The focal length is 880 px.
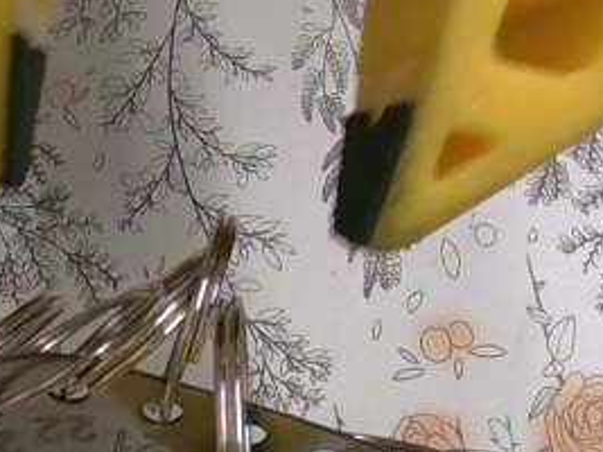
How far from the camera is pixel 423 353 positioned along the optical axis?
220 millimetres

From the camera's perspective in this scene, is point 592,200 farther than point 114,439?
Yes

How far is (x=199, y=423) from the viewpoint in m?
0.089

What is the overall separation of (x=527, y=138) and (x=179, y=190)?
0.167 meters

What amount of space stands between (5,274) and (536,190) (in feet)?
0.470

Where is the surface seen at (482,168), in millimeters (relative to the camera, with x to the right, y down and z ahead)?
(17, -6, 85)

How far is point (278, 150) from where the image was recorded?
24.6cm

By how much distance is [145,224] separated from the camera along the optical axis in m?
0.238

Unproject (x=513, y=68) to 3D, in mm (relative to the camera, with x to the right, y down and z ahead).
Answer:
(19, -14, 82)

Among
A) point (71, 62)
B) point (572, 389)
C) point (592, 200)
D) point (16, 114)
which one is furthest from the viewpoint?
point (71, 62)

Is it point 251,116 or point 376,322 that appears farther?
point 251,116

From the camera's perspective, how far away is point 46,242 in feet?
0.779

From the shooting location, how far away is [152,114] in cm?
25.3

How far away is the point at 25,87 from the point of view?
0.080 m

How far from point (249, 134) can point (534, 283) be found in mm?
86

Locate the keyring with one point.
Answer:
(231, 385)

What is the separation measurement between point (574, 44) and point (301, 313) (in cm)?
14.9

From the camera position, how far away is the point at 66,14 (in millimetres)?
270
